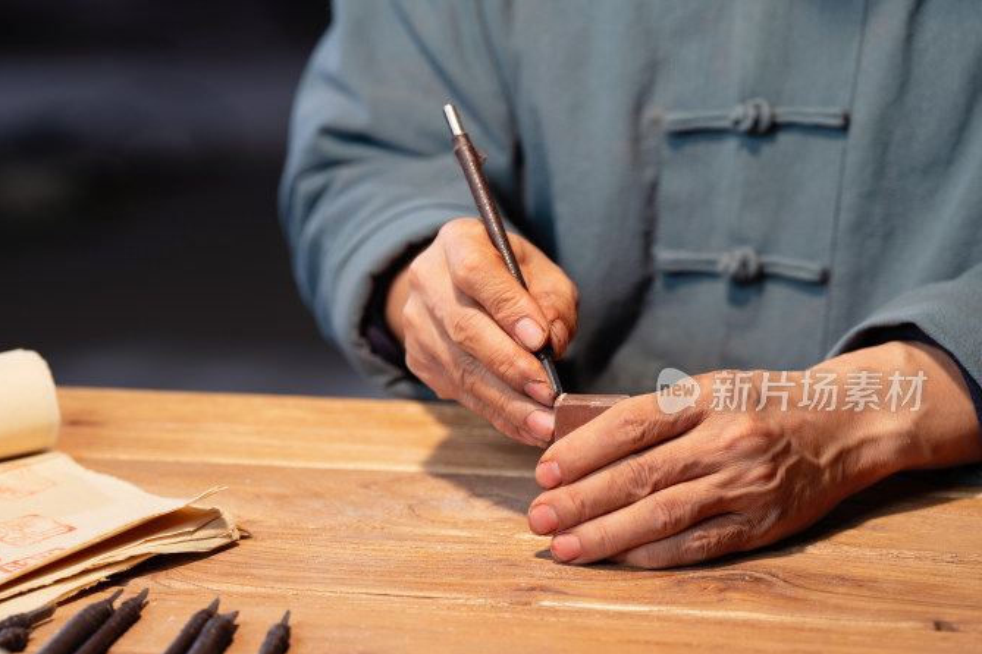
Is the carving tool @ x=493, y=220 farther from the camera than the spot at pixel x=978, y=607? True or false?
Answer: true
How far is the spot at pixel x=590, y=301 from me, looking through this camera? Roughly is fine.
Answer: 92 cm from the camera.
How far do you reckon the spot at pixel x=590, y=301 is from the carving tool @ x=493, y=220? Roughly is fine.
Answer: That's roughly 20 cm.
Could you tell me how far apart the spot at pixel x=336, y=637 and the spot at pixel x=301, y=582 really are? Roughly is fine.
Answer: Estimated: 5 cm.
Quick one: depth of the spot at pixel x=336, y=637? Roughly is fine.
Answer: 61 cm or so.
